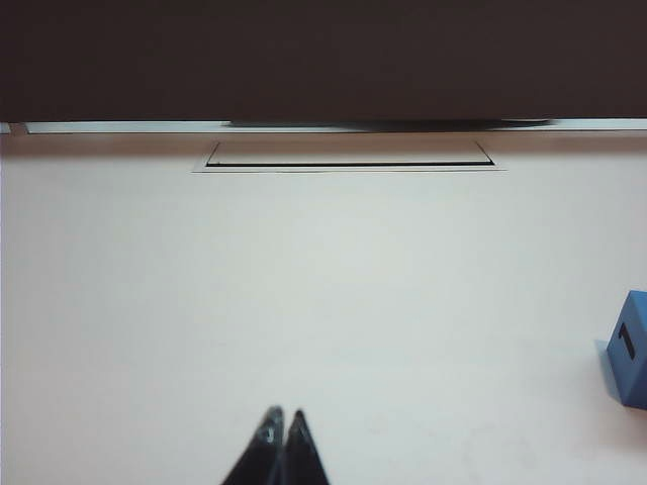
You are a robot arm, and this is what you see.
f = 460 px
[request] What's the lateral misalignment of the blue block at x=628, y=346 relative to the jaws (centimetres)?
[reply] Maybe 18.7 cm to the right.
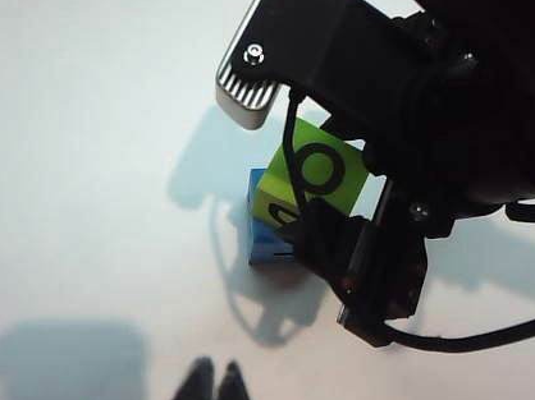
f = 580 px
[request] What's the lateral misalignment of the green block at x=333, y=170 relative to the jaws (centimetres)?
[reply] Maybe 3.9 cm to the right.
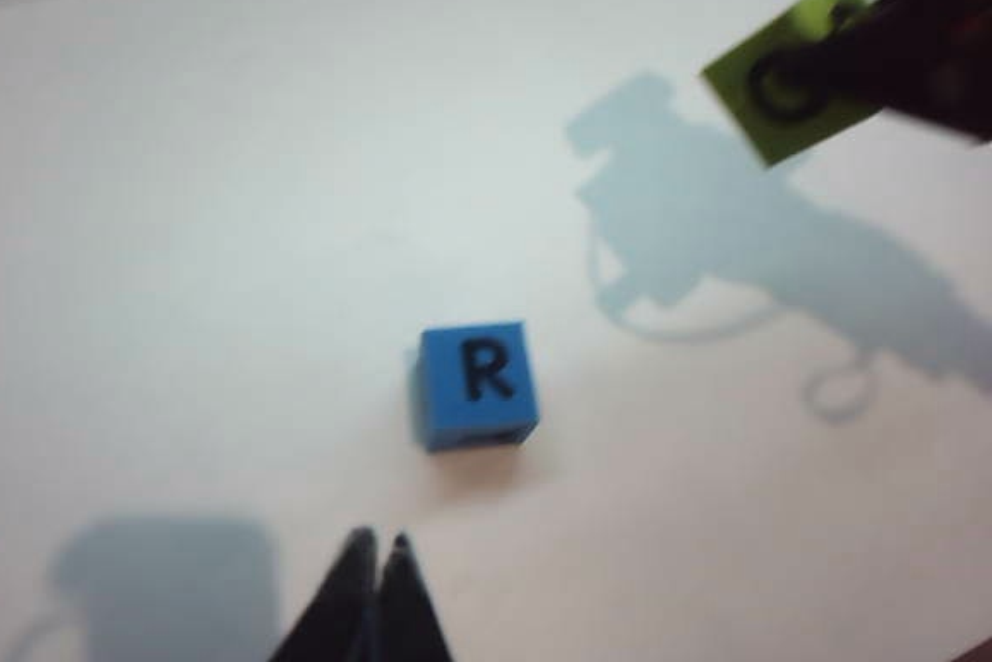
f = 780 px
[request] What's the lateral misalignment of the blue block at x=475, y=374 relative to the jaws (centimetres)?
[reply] Maybe 1.5 cm to the right.
